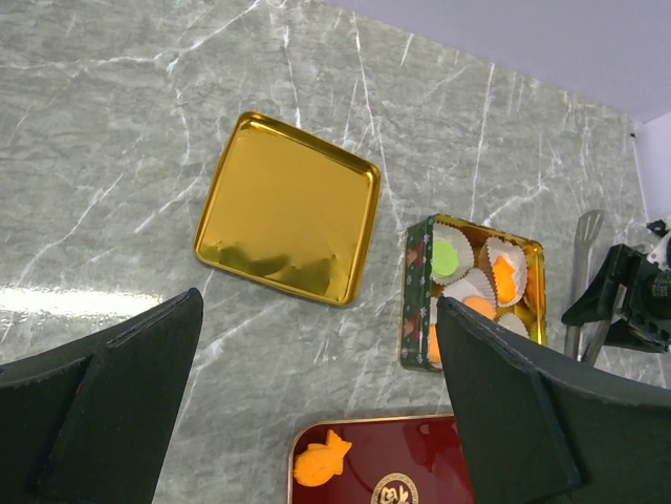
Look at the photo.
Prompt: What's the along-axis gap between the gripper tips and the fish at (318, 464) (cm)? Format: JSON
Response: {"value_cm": 0.9}

